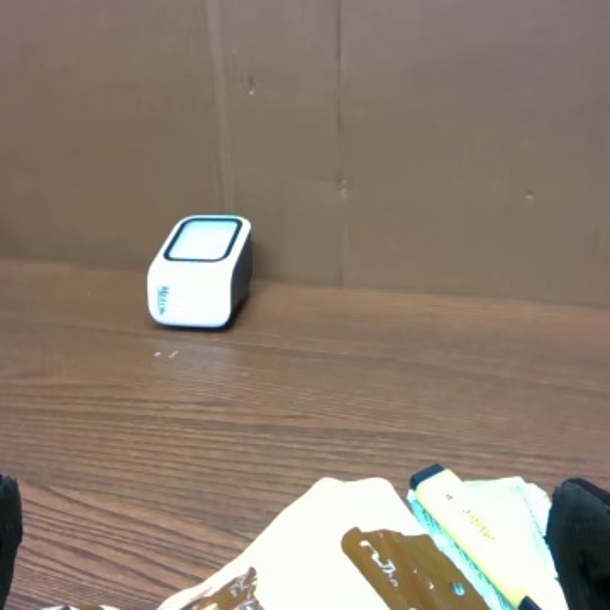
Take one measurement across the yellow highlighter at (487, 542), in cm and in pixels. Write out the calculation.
Real size: about 2.1 cm
Endpoints: (471, 558), (502, 530)
Size in pixels = sqrt((502 - 471)^2 + (558 - 530)^2) = 42 px
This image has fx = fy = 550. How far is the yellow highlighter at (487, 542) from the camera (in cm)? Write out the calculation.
Distance = focal length * real size / size in pixels = 550 * 2.1 / 42 = 27.5 cm
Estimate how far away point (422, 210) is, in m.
0.588
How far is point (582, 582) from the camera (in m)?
0.085
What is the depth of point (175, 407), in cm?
44.8
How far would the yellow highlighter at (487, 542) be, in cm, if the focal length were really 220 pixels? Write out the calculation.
Distance = focal length * real size / size in pixels = 220 * 2.1 / 42 = 11.0 cm
